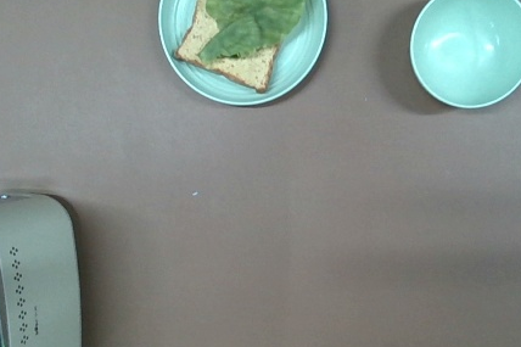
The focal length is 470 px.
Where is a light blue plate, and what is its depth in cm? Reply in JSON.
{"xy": [303, 45], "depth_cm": 56.4}
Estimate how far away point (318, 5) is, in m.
0.553
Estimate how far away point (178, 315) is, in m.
0.619
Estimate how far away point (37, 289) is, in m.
0.506
